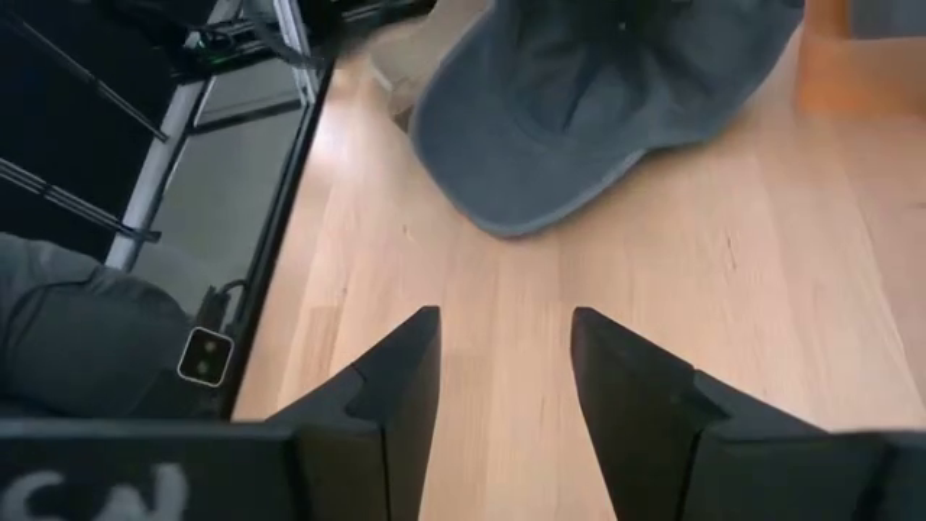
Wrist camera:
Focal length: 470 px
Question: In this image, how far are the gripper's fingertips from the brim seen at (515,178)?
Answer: 29.1 centimeters.

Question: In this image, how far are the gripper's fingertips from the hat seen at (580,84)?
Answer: 34.0 centimeters.

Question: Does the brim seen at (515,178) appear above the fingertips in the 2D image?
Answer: Yes.

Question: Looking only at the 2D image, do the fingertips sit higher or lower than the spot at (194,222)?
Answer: Lower.

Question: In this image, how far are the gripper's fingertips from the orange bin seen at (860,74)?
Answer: 33.5 centimeters.

